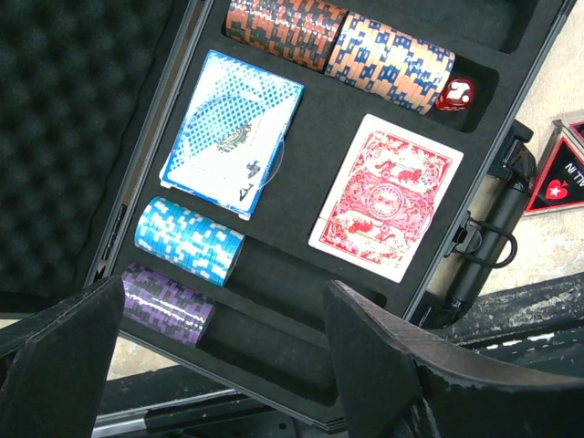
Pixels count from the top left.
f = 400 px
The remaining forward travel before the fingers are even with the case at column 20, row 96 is 13.0 centimeters.
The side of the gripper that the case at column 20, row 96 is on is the left.
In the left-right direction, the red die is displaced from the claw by 14.3 centimeters right.
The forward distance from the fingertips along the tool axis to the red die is 14.4 centimeters.
